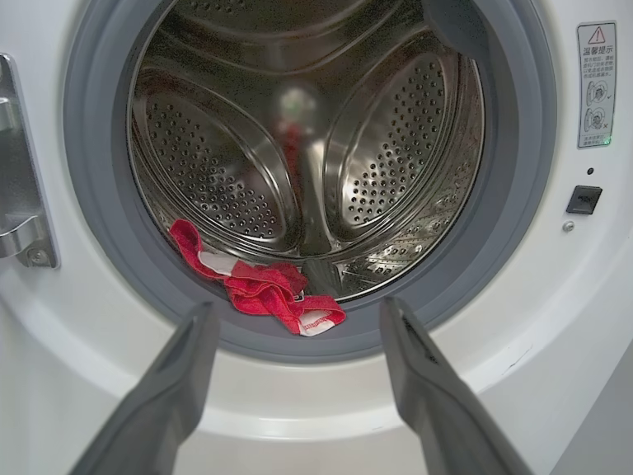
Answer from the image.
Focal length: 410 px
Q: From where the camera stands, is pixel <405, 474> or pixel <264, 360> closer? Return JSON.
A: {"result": "pixel <264, 360>"}
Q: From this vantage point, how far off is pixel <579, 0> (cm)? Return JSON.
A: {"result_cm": 23.0}
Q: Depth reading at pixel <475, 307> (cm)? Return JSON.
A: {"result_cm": 33.1}
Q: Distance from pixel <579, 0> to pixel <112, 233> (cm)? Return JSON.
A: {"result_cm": 31.9}
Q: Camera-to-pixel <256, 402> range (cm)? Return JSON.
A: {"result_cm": 34.9}
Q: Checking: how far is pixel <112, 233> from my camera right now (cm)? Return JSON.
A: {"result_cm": 26.2}
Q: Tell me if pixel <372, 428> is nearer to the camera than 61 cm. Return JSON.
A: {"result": true}
